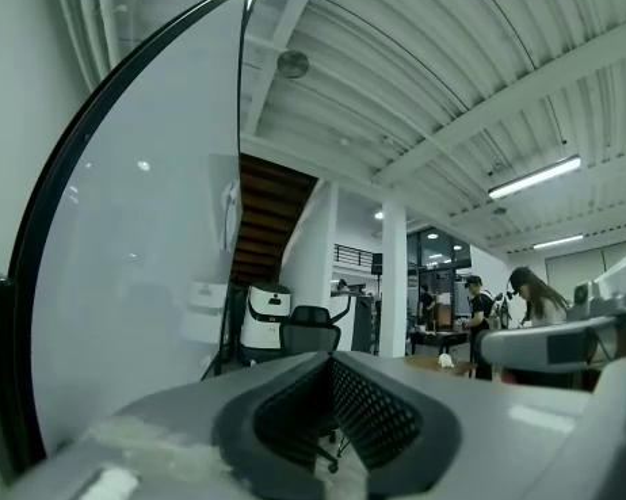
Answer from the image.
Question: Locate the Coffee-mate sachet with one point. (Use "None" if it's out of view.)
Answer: None

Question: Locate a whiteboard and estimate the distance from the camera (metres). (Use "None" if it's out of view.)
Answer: (141, 275), 0.31 m

